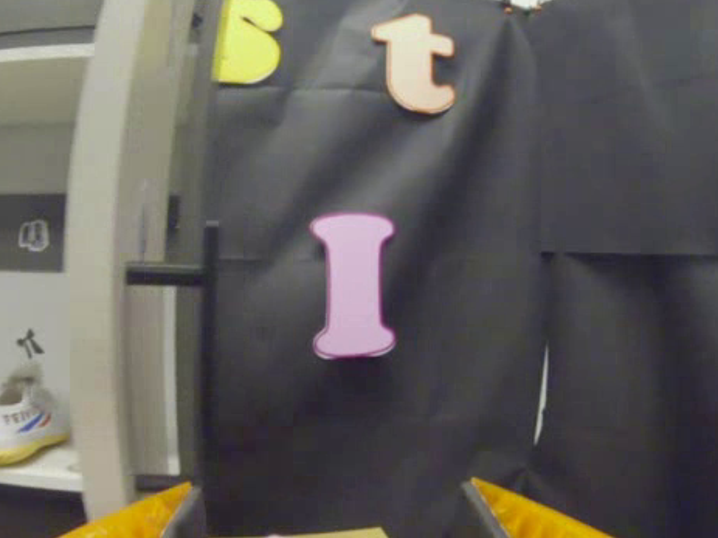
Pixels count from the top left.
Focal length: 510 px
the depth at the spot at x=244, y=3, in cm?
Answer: About 90.7 centimetres.
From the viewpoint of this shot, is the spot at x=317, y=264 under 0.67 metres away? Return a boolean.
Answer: False
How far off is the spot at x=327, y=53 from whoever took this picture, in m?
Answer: About 0.969 metres.
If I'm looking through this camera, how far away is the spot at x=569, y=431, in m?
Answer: About 0.938 metres.
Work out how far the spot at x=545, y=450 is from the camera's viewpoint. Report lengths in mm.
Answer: About 1008 millimetres.
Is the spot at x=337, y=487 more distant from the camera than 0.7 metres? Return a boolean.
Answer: True
